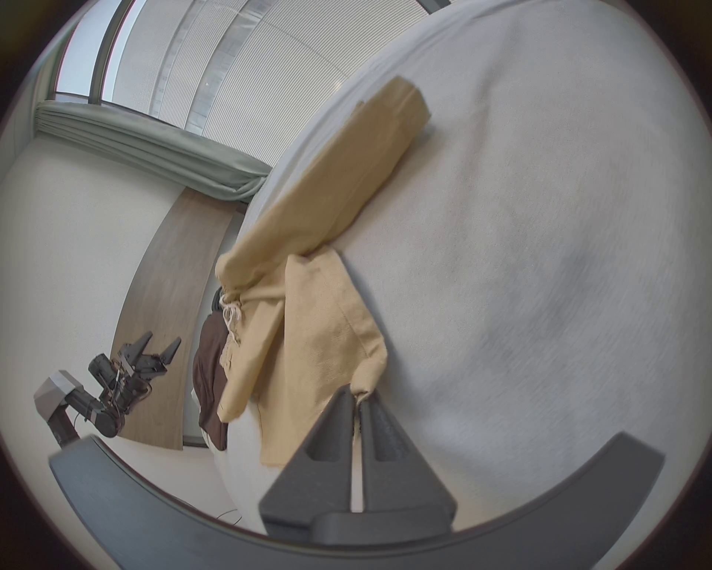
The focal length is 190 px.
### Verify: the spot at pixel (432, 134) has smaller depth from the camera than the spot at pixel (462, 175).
no

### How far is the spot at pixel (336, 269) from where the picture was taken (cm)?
About 13.6 cm from the camera.

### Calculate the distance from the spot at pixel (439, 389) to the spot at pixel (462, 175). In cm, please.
The distance is about 10.7 cm.

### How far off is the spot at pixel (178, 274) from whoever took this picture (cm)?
That's 77.5 cm.

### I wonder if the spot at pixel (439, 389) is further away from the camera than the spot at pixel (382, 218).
no

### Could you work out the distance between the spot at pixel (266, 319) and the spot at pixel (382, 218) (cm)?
15.9 cm

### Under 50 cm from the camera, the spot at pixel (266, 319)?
yes

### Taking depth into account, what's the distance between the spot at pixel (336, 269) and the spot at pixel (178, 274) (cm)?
Just about 111.0 cm.

